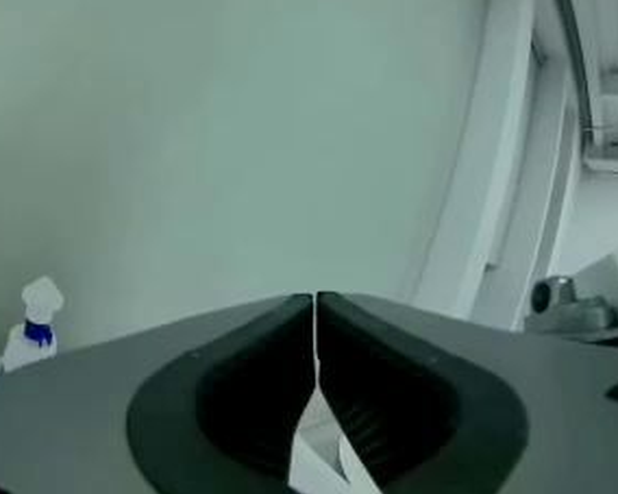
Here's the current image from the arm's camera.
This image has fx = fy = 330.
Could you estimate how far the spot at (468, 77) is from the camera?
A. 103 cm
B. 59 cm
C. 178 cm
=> A
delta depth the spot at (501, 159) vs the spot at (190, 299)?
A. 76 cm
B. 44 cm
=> B
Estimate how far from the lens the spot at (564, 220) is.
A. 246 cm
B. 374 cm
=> A
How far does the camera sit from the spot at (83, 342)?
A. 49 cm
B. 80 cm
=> A
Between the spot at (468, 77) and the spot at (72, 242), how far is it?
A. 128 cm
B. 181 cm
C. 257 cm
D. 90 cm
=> A
